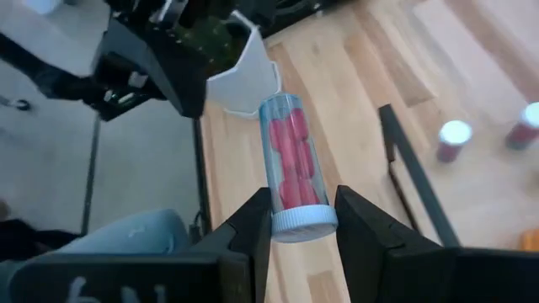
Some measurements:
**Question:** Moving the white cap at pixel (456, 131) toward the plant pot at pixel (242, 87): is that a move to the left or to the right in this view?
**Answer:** left

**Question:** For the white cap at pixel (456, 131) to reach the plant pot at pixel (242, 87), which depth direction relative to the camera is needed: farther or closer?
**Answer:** farther

